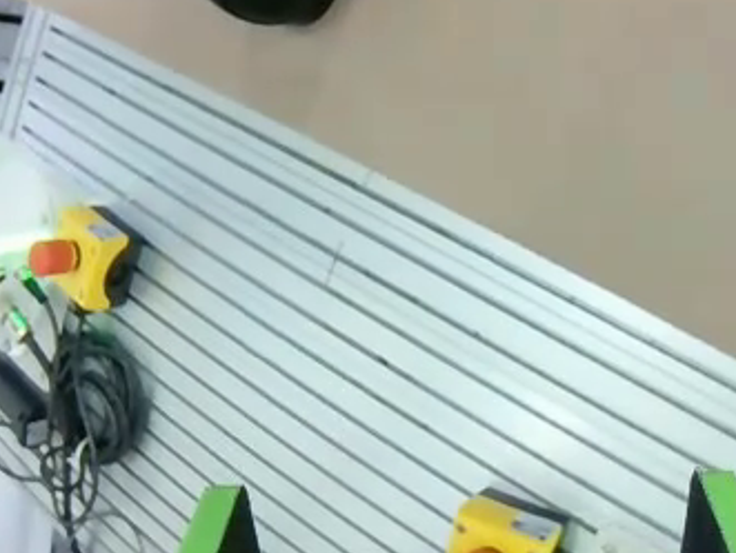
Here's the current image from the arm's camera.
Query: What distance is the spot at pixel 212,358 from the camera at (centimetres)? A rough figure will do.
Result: 76 centimetres
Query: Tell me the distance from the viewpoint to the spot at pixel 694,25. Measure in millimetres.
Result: 376 millimetres
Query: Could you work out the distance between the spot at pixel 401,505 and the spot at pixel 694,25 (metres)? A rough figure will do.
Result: 0.45 metres
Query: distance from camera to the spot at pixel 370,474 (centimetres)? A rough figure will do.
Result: 68 centimetres
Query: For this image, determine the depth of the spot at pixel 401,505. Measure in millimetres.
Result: 662 millimetres
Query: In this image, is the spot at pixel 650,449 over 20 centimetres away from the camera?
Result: Yes
